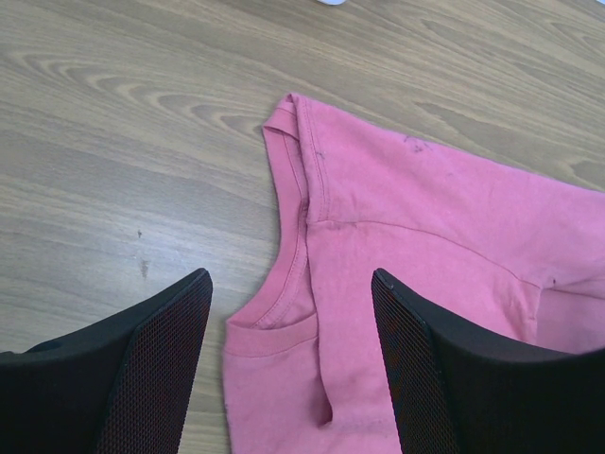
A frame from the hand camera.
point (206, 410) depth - 10.1 inches.
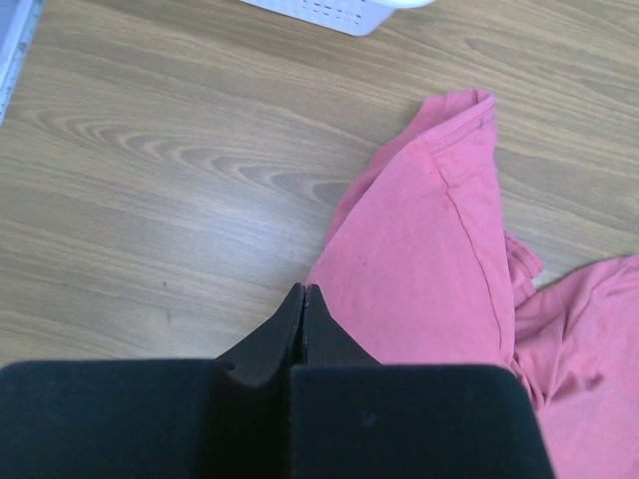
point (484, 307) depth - 12.9 inches.
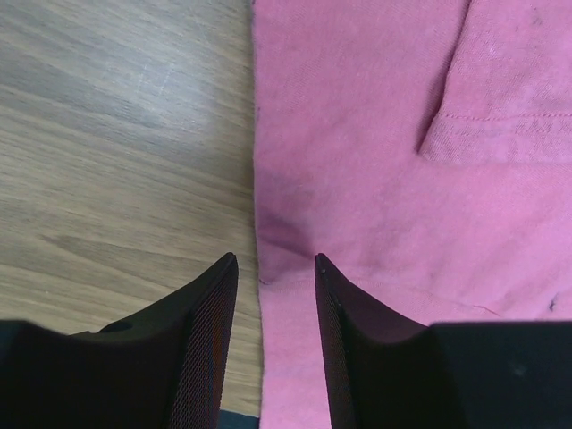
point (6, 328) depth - 1.3 inches.
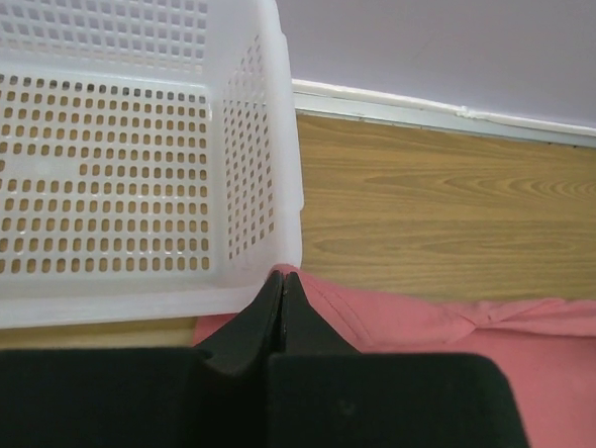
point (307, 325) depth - 3.7 inches.
